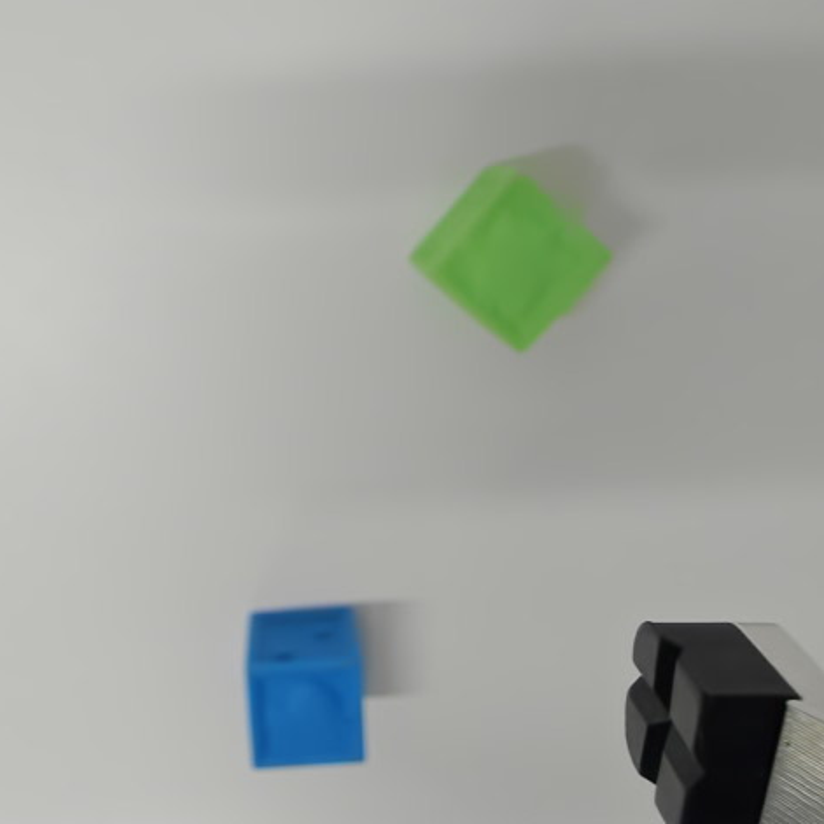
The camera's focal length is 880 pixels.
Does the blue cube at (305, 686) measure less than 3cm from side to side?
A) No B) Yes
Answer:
A)
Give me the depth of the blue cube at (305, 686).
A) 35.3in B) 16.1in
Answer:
B)
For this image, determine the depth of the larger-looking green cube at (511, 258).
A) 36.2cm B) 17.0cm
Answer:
A)
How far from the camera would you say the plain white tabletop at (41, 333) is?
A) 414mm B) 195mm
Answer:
A)
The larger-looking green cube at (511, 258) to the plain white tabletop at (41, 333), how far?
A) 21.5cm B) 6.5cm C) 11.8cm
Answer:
A)
